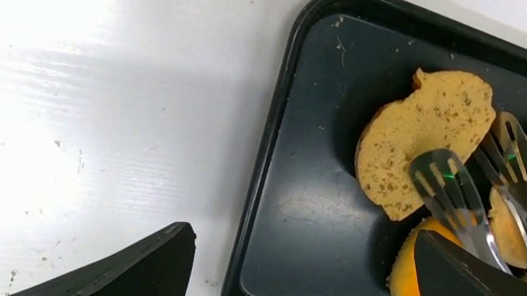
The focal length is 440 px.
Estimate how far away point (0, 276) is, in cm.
25.4
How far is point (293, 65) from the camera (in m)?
0.24
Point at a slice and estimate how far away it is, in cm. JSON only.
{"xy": [447, 113], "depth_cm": 29.0}
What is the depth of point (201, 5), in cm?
23.4
